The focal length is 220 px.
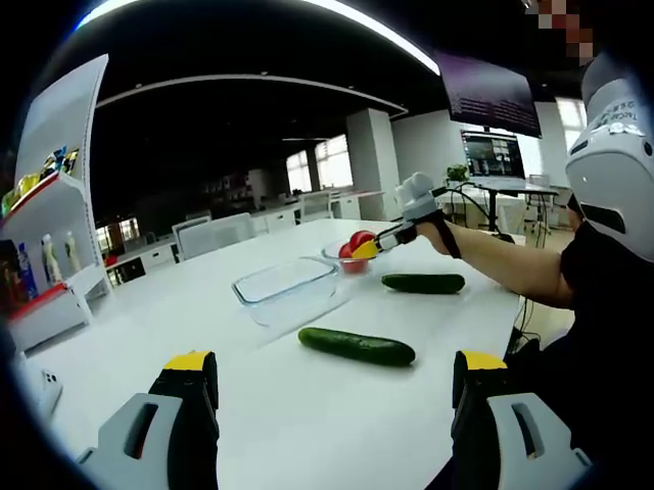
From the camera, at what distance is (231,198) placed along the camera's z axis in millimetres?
3688

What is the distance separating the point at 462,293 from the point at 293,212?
2638mm

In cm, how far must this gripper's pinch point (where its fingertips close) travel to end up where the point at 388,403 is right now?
13.5

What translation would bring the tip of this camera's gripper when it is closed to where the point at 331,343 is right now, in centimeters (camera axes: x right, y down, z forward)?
(0.0, 7.2, 13.2)

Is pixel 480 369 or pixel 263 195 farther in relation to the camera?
pixel 263 195

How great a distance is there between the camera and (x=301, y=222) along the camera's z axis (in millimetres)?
2869

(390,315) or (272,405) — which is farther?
(390,315)

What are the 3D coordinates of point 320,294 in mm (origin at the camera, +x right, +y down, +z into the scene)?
(-25, 87, 396)

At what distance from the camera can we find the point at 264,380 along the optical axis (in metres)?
0.226

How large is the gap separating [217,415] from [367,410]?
171 millimetres

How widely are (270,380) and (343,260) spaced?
0.272m

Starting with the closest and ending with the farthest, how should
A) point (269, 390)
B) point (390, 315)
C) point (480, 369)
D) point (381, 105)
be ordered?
point (480, 369)
point (269, 390)
point (390, 315)
point (381, 105)

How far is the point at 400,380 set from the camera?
0.202 metres

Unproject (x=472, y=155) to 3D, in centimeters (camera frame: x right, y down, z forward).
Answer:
(60.4, -40.1, 73.4)

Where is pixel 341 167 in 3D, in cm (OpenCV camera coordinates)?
(19.1, -190.0, 489.3)

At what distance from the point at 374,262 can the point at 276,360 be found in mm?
369

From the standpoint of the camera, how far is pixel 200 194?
129.47 inches

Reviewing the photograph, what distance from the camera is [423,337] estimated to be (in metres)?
0.262

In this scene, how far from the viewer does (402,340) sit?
267 mm

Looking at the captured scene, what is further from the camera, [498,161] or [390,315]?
[498,161]

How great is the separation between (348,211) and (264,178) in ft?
6.755

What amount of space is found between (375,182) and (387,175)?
321mm

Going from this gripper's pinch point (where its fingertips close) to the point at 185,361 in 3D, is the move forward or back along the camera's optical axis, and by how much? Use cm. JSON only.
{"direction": "back", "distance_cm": 4.6}

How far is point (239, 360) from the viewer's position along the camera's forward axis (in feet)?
0.858

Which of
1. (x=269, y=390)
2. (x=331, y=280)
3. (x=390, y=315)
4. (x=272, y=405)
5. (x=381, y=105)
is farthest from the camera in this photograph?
(x=381, y=105)

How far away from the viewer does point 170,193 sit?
2.886 m

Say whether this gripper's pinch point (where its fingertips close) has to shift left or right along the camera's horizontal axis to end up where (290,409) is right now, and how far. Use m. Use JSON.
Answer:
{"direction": "left", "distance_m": 0.044}
